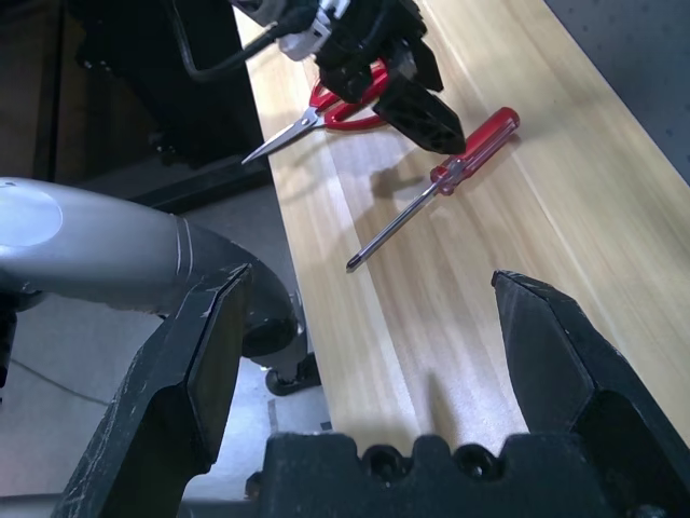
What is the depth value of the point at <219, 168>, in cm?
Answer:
The depth is 106.0 centimeters.
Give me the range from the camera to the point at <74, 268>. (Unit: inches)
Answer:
It's roughly 13.3 inches from the lens.
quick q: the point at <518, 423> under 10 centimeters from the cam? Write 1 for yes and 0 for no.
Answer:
0
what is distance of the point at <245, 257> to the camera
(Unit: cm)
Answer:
I'd estimate 48.3 centimeters.
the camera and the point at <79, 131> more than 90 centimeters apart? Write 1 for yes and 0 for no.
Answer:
1
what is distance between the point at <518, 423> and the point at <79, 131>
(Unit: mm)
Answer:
approx 1532 millimeters
